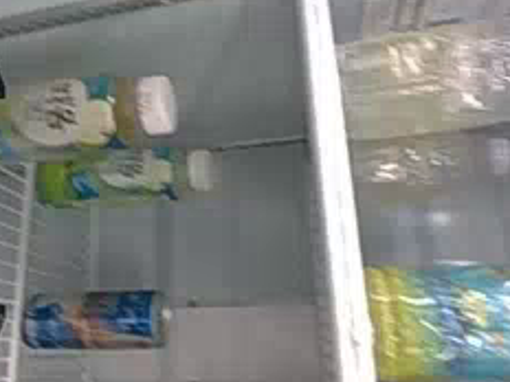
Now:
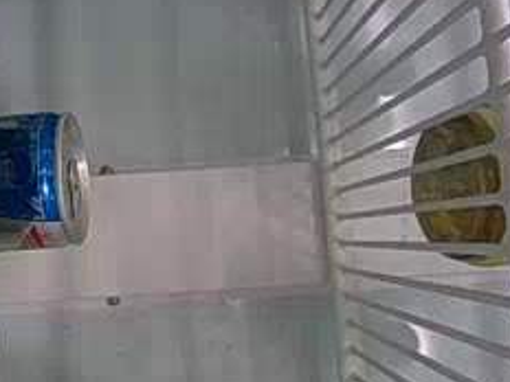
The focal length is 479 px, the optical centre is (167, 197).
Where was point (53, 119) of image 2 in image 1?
[151, 295]
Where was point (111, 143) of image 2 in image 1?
[196, 288]
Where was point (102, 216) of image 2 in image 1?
[188, 331]
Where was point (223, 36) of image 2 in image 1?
[263, 224]
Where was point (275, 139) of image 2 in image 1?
[295, 288]
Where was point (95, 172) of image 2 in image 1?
[186, 304]
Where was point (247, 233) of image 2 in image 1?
[274, 348]
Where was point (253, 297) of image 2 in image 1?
out of view
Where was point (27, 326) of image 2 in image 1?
out of view
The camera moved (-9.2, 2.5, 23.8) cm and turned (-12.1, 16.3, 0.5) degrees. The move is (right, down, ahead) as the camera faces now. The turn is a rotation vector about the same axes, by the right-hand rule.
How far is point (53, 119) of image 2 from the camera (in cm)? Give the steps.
Match in image 1: (151, 295)
Lens distortion: small
Without the rotation = (151, 295) rotated by (12.1, -16.3, -0.5) degrees = (11, 195)
Parallax in y = 195 − 119 = 76 px
Pixels from centre = 195 − 197 = -2 px
Depth = (focal length × move down − pixels from centre × move ahead) / parallax = (479 × 2.5 − (-2) × 23.8) / 76 = (1197.5 − (-47.6)) / 76 = 1245.1 / 76 = 16.4 cm
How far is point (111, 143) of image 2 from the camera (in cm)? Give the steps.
Match in image 1: (196, 288)
Lens distortion: small
Without the rotation = (196, 288) rotated by (12.1, -16.3, -0.5) degrees = (58, 186)
Parallax in x = 58 − 111 = -53 px
Pixels from centre = 58 − 167 = -109 px
Depth = (focal length × move right − pixels from centre × move ahead) / parallax = (479 × (-9.2) − (-109) × 23.8) / (-53) = (-4406.8 − (-2594.2)) / (-53) = -1812.6 / (-53) = 34.2 cm
